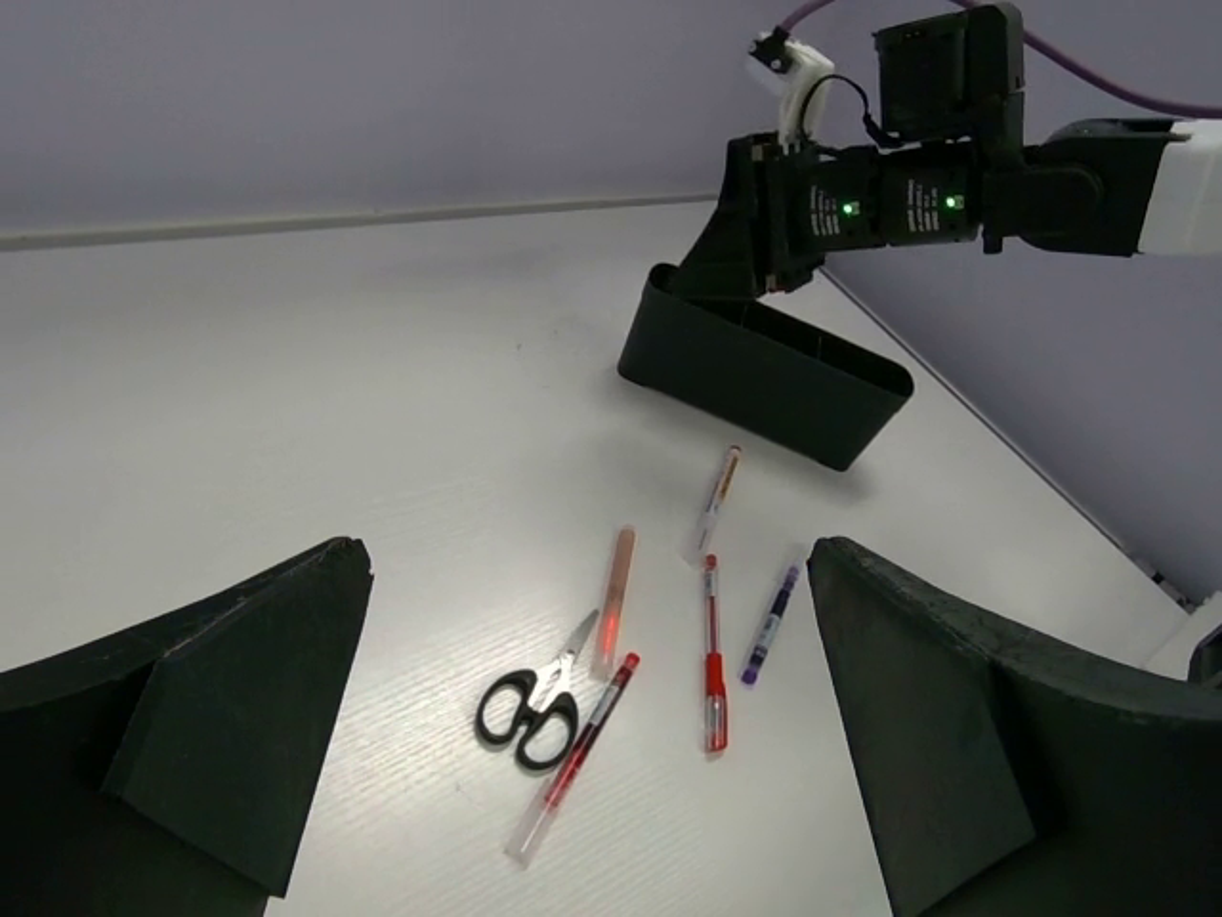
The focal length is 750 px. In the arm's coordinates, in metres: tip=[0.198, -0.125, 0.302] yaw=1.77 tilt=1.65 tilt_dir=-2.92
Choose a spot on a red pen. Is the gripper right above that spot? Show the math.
Red pen: pixel (715, 682)
Where the gripper would land: (425, 914)
Error right in the picture ≈ 0.159 m
Error up in the picture ≈ 0.142 m
Picture right, in the arm's axes = (cos(yaw), sin(yaw)) = (cos(1.77), sin(1.77)) = (-0.198, 0.980)
Picture up, in the arm's axes = (-sin(yaw), cos(yaw)) = (-0.980, -0.198)
Move = error right × picture right + error up × picture up = 0.159 × (-0.198, 0.980) + 0.142 × (-0.980, -0.198) = (-0.171, 0.128) m
New position = tip + move = (0.198, -0.125) + (-0.171, 0.128) = (0.027, 0.003) m
Length of the move = √((-0.171)² + 0.128²) = 0.214 m
Lined up (within 0.02 m)? 0.214 ≥ 0.02, so no
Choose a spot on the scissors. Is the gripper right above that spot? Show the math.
Scissors: pixel (541, 688)
Where the gripper would land: (425, 914)
Error right in the picture ≈ 0.047 m
Error up in the picture ≈ 0.124 m
Picture right, in the arm's axes = (cos(yaw), sin(yaw)) = (cos(1.77), sin(1.77)) = (-0.198, 0.980)
Picture up, in the arm's axes = (-sin(yaw), cos(yaw)) = (-0.980, -0.198)
Move = error right × picture right + error up × picture up = 0.047 × (-0.198, 0.980) + 0.124 × (-0.980, -0.198) = (-0.131, 0.022) m
New position = tip + move = (0.198, -0.125) + (-0.131, 0.022) = (0.067, -0.103) m
Length of the move = √((-0.131)² + 0.022²) = 0.133 m
Lined up (within 0.02 m)? 0.133 ≥ 0.02, so no
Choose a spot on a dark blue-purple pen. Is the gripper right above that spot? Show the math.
Dark blue-purple pen: pixel (774, 616)
Where the gripper would land: (425, 914)
Error right in the picture ≈ 0.211 m
Error up in the picture ≈ 0.202 m
Picture right, in the arm's axes = (cos(yaw), sin(yaw)) = (cos(1.77), sin(1.77)) = (-0.198, 0.980)
Picture up, in the arm's axes = (-sin(yaw), cos(yaw)) = (-0.980, -0.198)
Move = error right × picture right + error up × picture up = 0.211 × (-0.198, 0.980) + 0.202 × (-0.980, -0.198) = (-0.240, 0.167) m
New position = tip + move = (0.198, -0.125) + (-0.240, 0.167) = (-0.042, 0.042) m
Length of the move = √((-0.240)² + 0.167²) = 0.292 m
Lined up (within 0.02 m)? 0.292 ≥ 0.02, so no
